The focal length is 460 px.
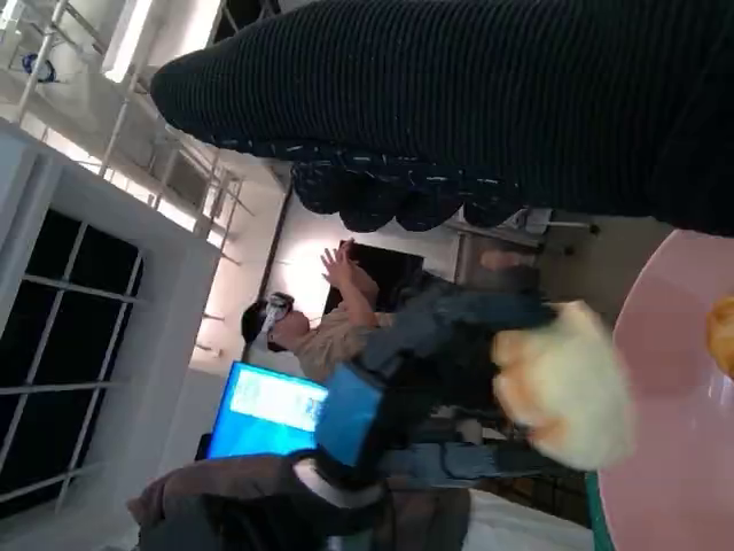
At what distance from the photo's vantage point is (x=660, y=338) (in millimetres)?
272

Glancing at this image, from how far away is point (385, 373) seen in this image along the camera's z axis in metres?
0.202

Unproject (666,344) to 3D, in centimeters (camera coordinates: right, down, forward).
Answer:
(17.8, 4.2, 27.1)

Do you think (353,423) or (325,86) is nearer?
(325,86)

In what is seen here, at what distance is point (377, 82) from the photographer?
0.081 meters

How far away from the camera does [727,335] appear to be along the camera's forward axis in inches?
8.95

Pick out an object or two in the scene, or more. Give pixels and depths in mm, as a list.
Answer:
- roll [568, 385]: 167 mm

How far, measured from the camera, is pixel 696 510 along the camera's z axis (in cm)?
24.5

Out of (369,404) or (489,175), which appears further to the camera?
(369,404)

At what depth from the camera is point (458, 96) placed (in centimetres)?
7.9

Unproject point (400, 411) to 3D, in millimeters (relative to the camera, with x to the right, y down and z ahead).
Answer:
(16, 62, 207)

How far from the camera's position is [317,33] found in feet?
0.271

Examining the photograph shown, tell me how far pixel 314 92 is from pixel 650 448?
0.940ft

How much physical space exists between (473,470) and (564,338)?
83mm

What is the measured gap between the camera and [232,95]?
0.085 metres

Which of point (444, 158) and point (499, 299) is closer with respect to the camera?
point (444, 158)

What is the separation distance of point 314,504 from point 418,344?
0.279 feet

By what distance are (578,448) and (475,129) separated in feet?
0.445
